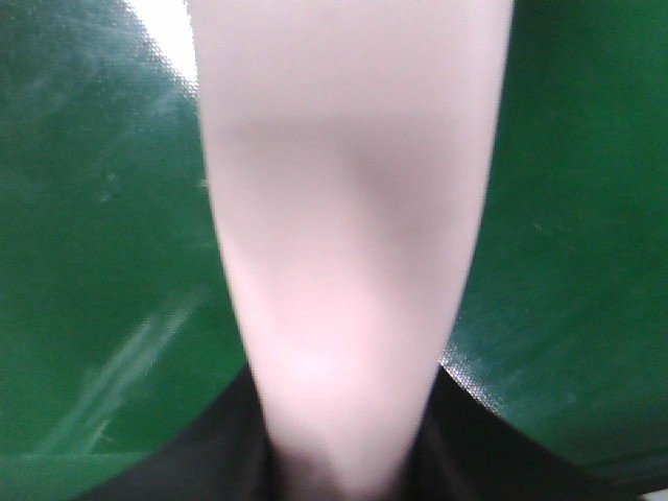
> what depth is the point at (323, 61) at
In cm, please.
6.9 cm
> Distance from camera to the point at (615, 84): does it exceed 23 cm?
no
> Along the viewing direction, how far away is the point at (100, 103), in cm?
15.2 cm
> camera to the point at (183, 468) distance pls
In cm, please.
6.6 cm
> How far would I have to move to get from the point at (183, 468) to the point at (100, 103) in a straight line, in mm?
119 mm
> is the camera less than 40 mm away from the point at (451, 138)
no
